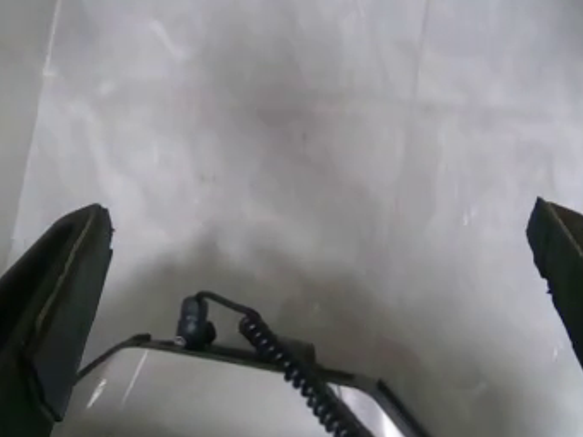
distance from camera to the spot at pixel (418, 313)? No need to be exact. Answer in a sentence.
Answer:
It's about 0.66 m away.
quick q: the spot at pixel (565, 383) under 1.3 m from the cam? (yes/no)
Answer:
yes
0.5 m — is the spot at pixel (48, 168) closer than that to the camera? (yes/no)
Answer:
no
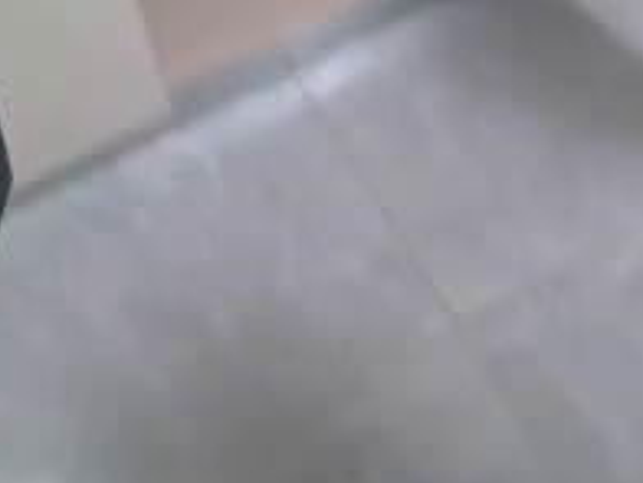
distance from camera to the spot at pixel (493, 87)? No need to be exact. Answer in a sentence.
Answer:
It's about 0.93 m away.
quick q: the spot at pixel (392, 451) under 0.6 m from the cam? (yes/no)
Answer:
no
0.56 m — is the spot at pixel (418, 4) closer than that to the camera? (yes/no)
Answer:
no
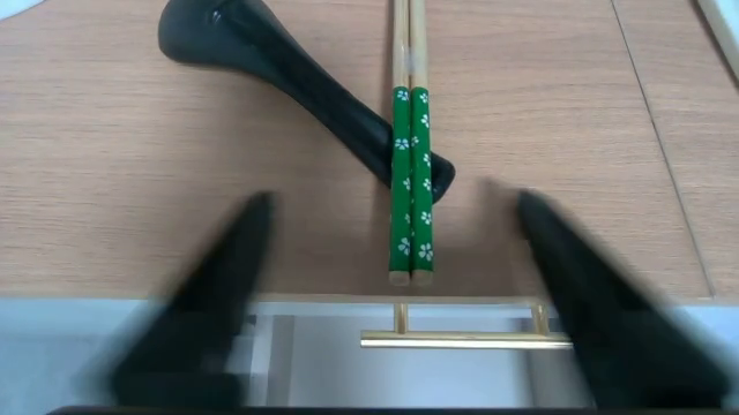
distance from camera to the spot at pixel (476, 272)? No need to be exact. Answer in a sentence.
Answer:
It's about 0.15 m away.
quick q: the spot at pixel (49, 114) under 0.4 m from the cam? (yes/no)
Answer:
yes
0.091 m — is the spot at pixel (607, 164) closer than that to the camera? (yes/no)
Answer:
no
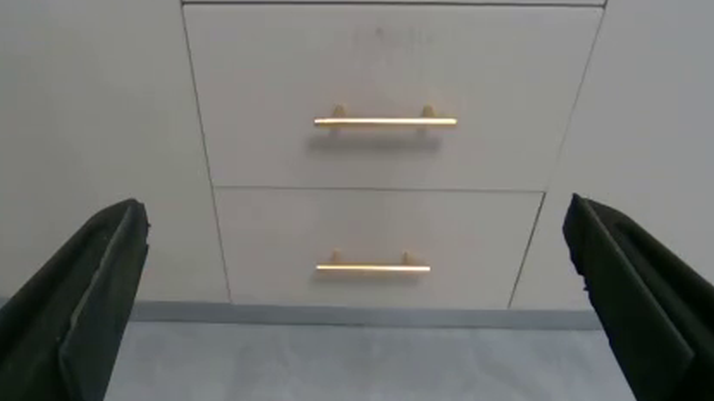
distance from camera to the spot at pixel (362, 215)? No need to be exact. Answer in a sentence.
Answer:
It's about 0.77 m away.
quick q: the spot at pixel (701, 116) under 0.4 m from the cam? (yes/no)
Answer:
no
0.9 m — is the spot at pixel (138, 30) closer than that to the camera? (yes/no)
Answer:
yes
